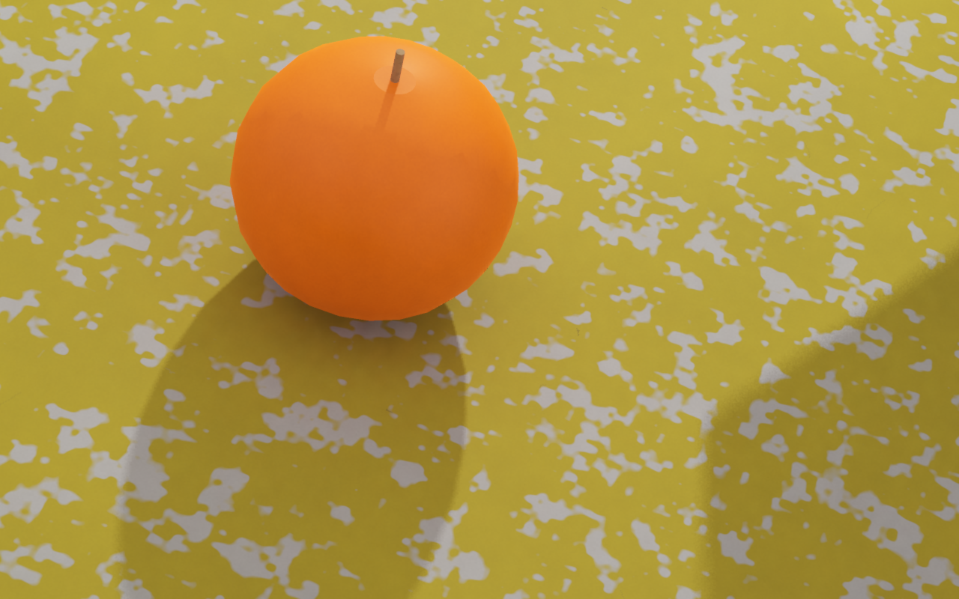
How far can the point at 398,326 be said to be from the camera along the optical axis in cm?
73.5

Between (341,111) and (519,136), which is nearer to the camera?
(341,111)

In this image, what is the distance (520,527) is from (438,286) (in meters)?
0.070

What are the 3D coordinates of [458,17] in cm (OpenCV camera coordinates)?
(-0.7, -9.2, 83.5)

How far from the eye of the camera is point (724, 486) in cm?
71.5

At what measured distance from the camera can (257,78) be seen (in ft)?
2.617

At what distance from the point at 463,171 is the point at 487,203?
0.013 meters

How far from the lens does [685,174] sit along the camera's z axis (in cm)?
80.2

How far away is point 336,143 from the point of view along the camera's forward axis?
2.242ft

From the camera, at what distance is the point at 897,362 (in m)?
0.760

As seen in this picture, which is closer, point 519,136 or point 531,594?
point 531,594

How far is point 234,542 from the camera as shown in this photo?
0.672m

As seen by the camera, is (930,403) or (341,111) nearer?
(341,111)

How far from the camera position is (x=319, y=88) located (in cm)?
69.3

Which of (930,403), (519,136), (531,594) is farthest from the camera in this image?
(519,136)

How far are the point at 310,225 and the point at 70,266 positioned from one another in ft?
0.273

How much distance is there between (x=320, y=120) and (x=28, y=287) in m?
0.101

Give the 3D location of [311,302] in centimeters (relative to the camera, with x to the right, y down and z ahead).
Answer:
(-4.7, 0.1, 71.2)

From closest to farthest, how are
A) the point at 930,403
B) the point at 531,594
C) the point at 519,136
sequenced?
the point at 531,594
the point at 930,403
the point at 519,136

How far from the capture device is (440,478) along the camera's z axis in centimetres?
69.9

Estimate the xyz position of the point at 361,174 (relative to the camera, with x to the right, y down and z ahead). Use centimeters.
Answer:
(-3.1, -3.3, 68.2)

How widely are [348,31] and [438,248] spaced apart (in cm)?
15.1

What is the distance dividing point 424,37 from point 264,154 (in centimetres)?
14.5
